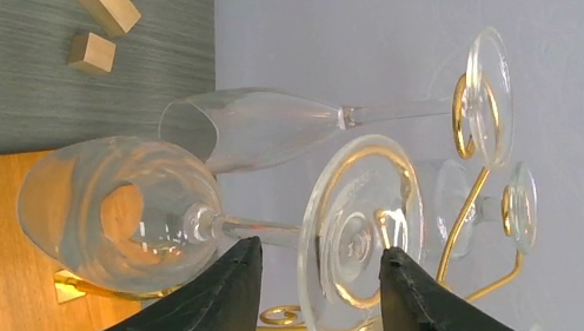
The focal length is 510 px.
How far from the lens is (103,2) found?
0.436 m

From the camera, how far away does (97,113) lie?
455 mm

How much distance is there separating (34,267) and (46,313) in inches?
1.46

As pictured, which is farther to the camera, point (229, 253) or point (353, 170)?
point (353, 170)

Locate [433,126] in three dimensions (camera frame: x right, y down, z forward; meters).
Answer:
(0.133, -0.036, 0.469)

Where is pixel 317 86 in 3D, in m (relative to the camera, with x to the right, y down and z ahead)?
(0.028, -0.082, 0.536)

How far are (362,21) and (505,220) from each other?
0.936 ft

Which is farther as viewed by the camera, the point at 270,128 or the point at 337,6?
the point at 337,6

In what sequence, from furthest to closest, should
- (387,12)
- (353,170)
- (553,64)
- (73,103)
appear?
(387,12) → (73,103) → (553,64) → (353,170)

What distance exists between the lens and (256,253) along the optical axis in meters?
0.129

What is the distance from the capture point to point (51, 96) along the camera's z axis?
423mm

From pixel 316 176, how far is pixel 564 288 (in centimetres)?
25.8

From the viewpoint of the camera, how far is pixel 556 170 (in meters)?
0.409

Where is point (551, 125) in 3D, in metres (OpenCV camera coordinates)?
(0.216, -0.033, 0.410)

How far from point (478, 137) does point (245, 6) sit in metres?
0.408

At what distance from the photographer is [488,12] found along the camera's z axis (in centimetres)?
44.0

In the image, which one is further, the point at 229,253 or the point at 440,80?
the point at 440,80

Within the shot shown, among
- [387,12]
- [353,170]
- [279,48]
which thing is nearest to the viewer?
[353,170]

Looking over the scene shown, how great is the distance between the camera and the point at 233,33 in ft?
1.921

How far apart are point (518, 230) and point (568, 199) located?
0.147 meters

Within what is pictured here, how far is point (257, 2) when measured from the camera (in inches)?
22.69

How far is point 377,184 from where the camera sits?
0.533 ft

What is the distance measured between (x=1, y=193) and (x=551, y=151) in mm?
423
